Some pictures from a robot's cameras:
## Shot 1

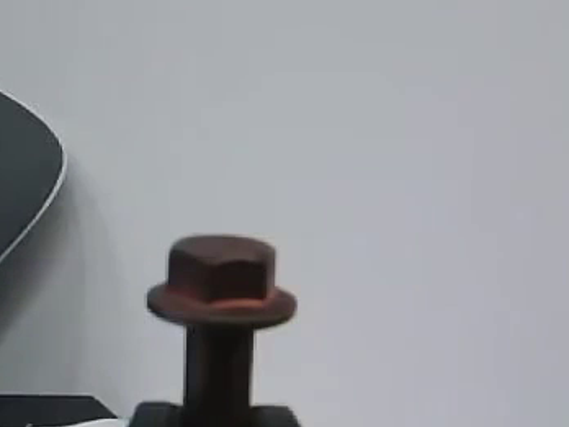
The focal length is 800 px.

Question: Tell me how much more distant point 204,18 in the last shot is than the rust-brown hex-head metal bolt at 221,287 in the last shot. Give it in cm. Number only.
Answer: 80.5

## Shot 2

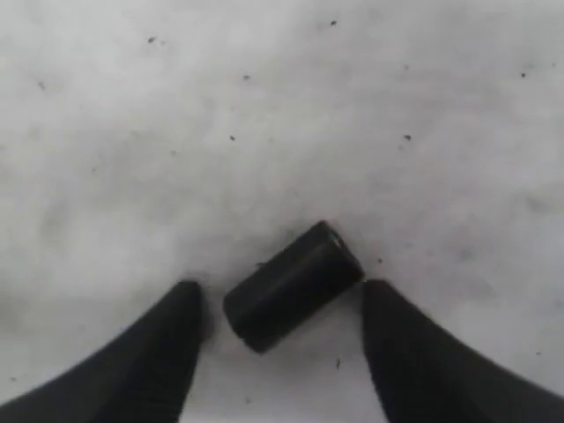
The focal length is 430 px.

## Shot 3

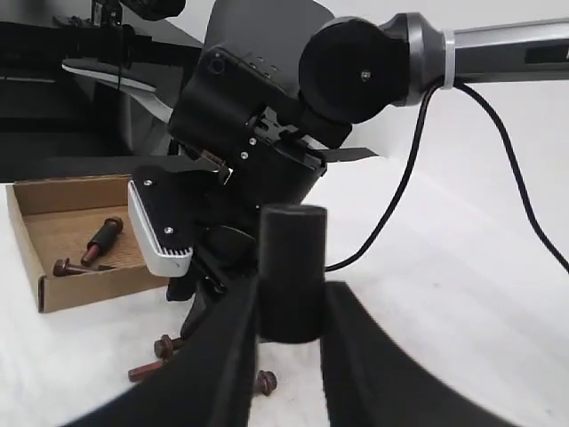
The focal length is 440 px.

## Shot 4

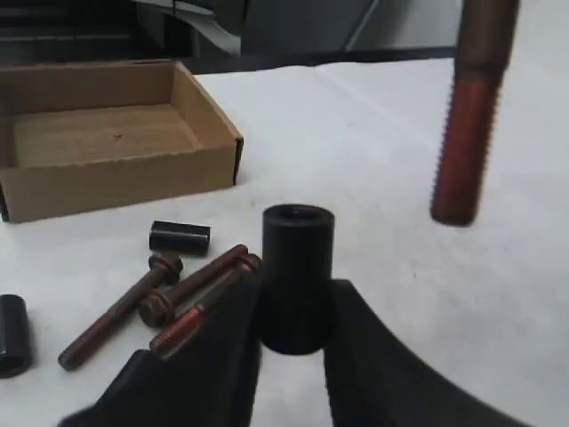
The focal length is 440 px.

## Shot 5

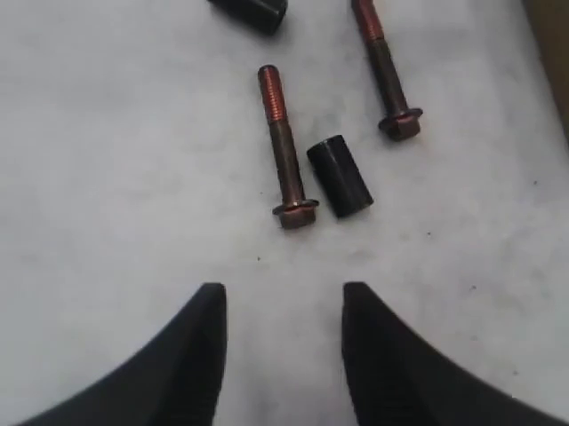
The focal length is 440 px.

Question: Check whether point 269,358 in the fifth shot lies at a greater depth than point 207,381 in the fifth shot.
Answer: Yes

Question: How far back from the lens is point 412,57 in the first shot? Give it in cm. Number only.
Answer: 80.9

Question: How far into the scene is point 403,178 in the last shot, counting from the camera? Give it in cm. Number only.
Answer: 20.6

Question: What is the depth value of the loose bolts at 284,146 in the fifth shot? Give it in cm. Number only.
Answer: 19.0

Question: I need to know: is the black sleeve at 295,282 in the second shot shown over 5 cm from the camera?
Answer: Yes

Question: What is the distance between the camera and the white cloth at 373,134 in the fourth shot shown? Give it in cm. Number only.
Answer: 44.5

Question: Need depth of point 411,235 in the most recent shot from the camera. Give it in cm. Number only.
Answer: 20.3

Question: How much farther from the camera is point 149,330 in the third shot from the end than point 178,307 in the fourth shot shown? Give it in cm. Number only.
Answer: 15.2

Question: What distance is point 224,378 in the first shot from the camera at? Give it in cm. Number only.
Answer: 10.6

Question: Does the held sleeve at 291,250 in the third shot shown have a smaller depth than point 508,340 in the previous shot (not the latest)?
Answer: Yes

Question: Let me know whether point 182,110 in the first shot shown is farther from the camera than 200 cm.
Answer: No

